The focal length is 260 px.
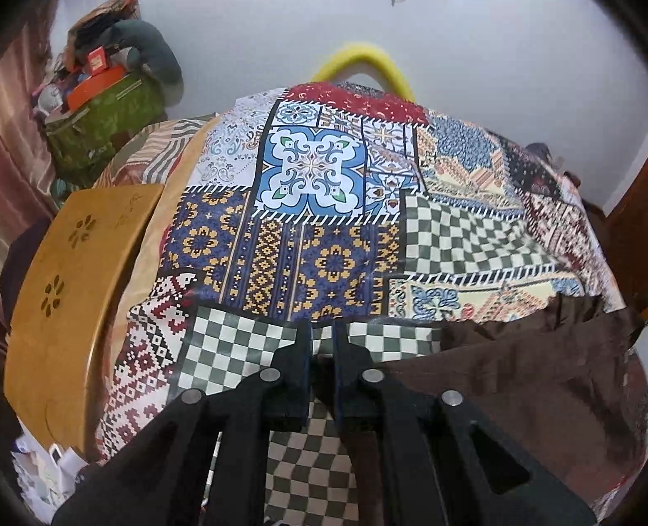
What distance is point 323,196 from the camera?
0.294 metres

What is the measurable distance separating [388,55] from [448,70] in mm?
272

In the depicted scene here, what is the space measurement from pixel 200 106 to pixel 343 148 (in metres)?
1.155

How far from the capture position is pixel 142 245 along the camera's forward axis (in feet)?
0.957

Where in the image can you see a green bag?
(98, 119)

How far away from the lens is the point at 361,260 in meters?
0.269

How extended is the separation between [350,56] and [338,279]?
101.0 cm

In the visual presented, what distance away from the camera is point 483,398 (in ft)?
0.461

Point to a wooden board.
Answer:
(69, 292)

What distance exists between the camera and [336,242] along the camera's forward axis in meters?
0.281

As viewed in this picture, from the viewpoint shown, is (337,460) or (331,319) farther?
(331,319)

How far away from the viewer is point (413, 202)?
10.63 inches

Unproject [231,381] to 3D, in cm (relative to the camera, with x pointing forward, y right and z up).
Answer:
(20.9, -8.7, -11.1)

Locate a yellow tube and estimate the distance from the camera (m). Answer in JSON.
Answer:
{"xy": [364, 53], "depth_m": 0.771}

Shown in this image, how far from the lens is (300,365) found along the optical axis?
86 millimetres

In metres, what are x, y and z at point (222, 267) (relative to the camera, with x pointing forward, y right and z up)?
(0.245, -0.103, -0.004)

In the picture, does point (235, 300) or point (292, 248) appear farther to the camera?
point (292, 248)

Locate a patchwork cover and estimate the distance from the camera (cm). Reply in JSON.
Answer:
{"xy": [306, 226], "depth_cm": 29.2}

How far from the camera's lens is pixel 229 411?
0.210 feet

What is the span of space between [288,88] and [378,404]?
18.32 inches

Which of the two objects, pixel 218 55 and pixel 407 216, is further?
pixel 218 55

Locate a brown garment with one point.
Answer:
(530, 392)
